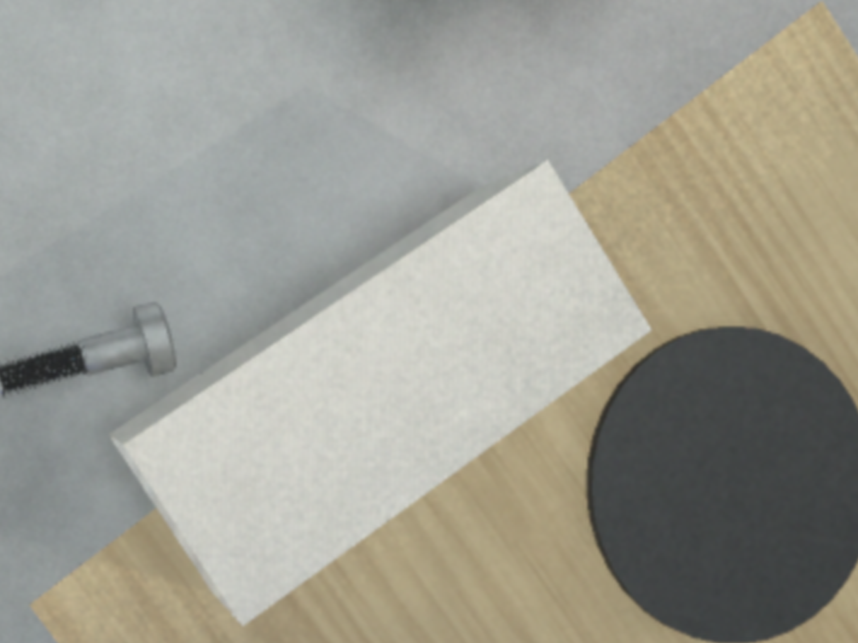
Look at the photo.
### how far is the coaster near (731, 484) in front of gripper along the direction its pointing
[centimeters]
22.8 centimeters

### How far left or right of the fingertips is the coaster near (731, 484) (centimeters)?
Right: 12.9 centimeters

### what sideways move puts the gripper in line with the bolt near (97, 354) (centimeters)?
Left: 5.0 centimeters

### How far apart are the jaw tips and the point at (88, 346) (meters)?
0.237 meters

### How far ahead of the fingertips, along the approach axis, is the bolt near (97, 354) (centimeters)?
20.7 centimeters

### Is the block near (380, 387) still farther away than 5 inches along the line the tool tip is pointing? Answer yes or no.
Yes

